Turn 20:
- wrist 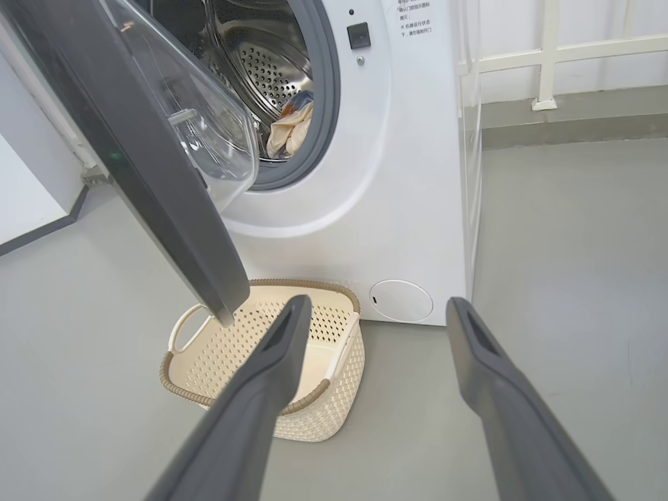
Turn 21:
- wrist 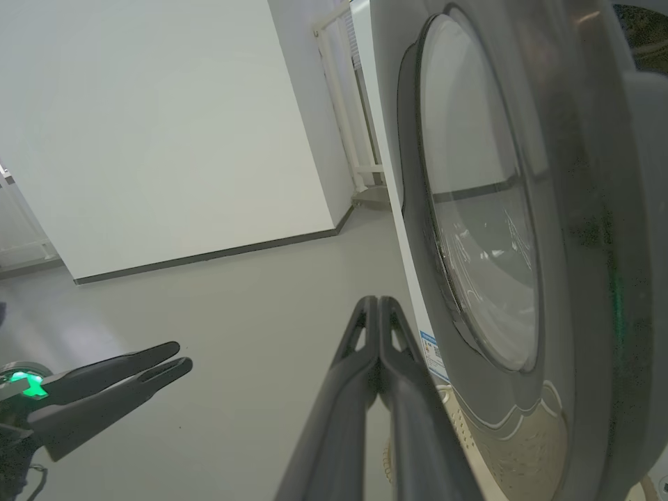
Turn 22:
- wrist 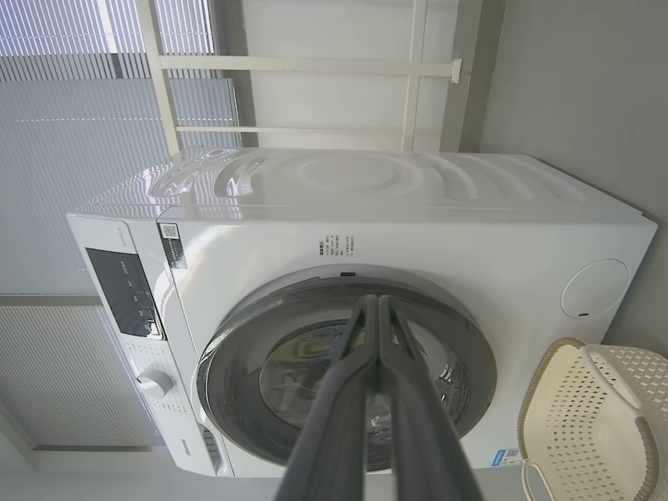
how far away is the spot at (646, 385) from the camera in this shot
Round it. 35 cm
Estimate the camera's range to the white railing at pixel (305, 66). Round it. 107 cm
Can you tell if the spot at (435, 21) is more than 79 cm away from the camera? Yep
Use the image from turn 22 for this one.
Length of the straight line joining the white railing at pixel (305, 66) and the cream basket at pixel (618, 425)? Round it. 118 cm
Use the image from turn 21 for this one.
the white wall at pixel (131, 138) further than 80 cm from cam Yep
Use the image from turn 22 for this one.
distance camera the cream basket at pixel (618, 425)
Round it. 51 cm
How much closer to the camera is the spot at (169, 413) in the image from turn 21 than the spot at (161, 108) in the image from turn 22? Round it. 25 cm
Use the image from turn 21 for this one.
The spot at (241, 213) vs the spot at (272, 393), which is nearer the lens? The spot at (272, 393)
